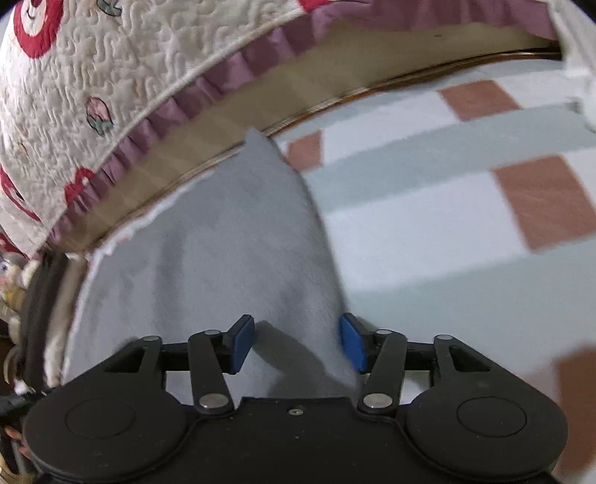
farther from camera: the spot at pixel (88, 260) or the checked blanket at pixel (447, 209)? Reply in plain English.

Comparing the checked blanket at pixel (447, 209) and the spot at pixel (88, 260), the more distant object is the spot at pixel (88, 260).

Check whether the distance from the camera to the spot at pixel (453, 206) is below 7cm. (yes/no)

No.

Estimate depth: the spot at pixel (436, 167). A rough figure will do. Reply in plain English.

The range from the camera to the spot at pixel (436, 167) is 18cm.

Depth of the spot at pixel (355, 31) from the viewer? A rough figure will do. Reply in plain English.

Measured from the camera, the spot at pixel (355, 31) is 22cm away.

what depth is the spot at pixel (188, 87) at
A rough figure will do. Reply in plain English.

The spot at pixel (188, 87) appears at a camera distance of 29cm.

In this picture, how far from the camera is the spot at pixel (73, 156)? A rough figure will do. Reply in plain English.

The camera sees the spot at pixel (73, 156) at a depth of 38cm.

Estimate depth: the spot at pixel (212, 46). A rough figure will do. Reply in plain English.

From where the picture was taken, the spot at pixel (212, 46) is about 24cm away.

